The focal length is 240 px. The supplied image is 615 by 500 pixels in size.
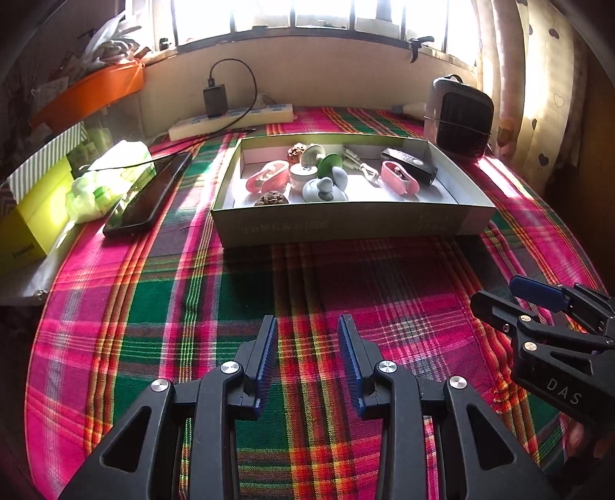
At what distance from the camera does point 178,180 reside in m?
0.254

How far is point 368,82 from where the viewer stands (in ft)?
1.491

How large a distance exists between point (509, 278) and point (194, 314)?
0.257 metres

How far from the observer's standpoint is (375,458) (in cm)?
8.4

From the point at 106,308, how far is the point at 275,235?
154mm

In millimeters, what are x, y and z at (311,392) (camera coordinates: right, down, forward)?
(2, 68, 111)

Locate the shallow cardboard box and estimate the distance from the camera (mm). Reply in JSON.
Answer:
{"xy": [346, 227], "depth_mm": 170}

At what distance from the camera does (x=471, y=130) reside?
0.256m

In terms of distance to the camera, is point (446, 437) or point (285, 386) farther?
point (285, 386)

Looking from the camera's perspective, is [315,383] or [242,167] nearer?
[315,383]

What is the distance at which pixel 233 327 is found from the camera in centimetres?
13.5

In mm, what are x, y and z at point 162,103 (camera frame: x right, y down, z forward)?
(-357, -387, 403)

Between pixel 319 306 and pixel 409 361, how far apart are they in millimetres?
64

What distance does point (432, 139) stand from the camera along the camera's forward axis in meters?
0.292

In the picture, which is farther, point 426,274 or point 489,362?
point 426,274

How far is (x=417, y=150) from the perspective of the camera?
0.266 m

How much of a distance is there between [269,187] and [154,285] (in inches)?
5.26

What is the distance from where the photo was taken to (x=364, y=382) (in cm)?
7.2
